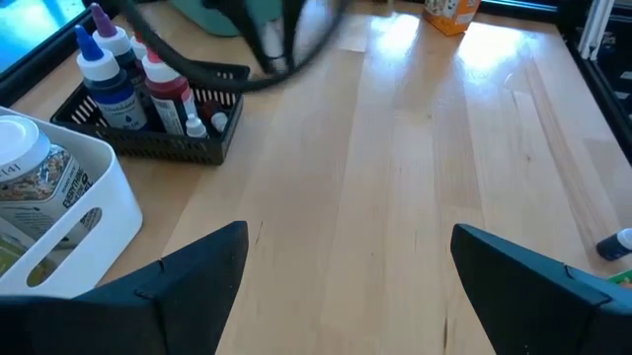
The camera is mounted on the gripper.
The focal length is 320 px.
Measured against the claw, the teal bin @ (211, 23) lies left.
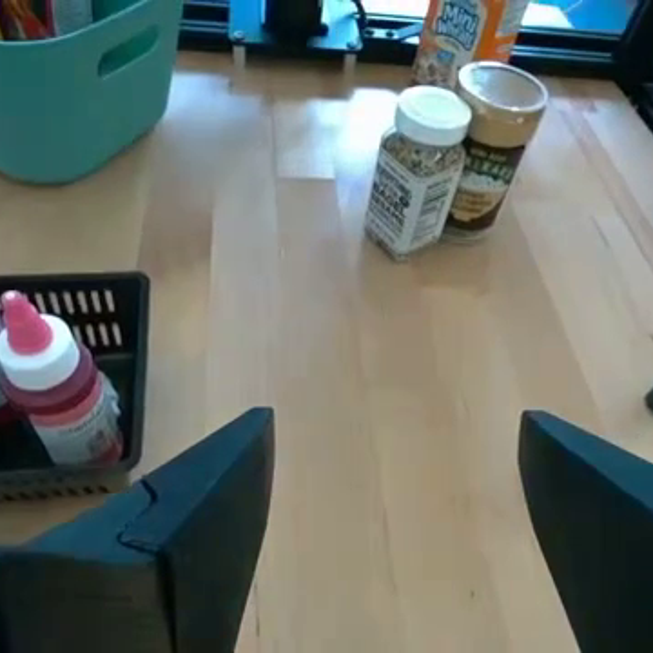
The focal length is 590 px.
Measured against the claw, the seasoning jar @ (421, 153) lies right.
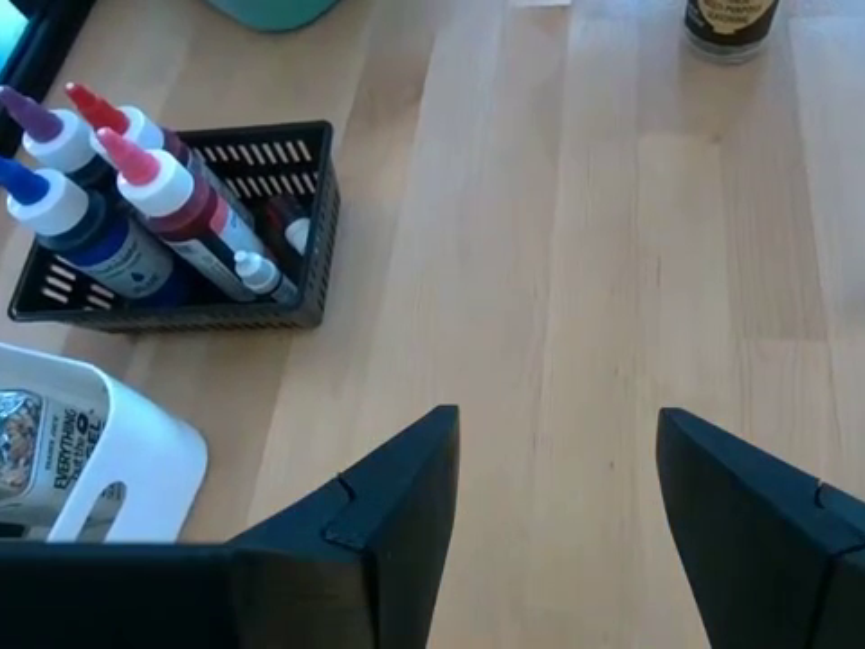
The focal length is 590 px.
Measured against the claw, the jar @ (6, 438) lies left.
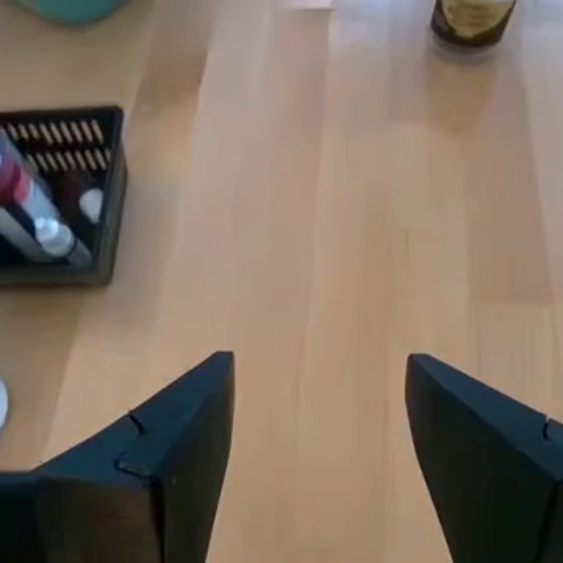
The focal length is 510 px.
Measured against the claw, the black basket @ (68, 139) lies left.
